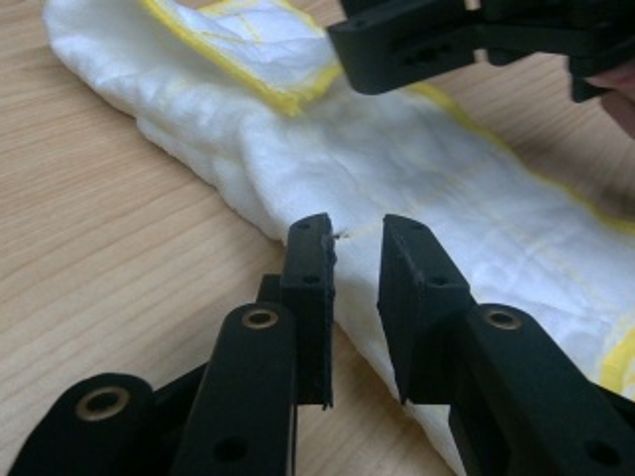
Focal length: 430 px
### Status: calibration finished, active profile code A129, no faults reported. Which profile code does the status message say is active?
A129

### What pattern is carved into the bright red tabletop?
The tabletop is light wood-coloured, not red

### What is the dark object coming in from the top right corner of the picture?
It is a black mechanical part that looks like another gripper's jaw.

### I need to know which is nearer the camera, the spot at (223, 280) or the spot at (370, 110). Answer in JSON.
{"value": "spot at (223, 280)"}

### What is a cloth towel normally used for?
Wiping or drying things

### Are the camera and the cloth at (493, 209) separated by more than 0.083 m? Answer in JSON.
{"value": true}

